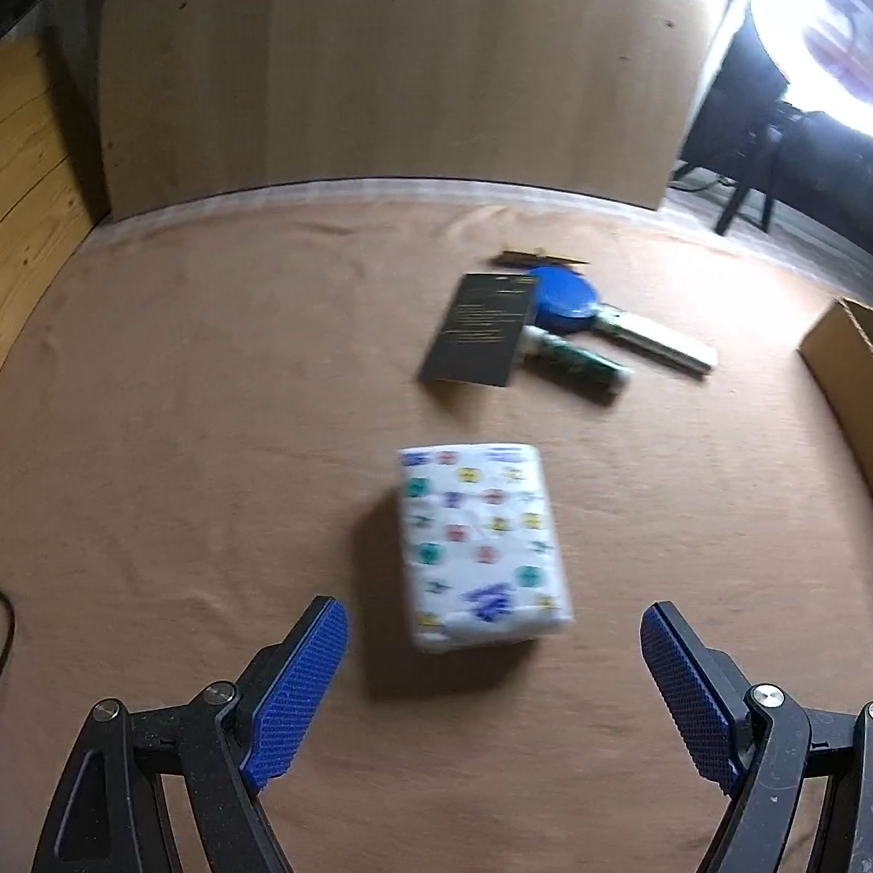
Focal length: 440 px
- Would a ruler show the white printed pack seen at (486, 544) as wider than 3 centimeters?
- yes
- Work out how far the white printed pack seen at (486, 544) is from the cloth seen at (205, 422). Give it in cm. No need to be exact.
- 15 centimeters
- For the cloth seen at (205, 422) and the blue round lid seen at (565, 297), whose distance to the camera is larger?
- the blue round lid
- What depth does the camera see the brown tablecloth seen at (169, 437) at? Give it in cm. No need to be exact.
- 18 centimeters
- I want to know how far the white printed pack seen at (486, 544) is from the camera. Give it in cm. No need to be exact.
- 15 centimeters
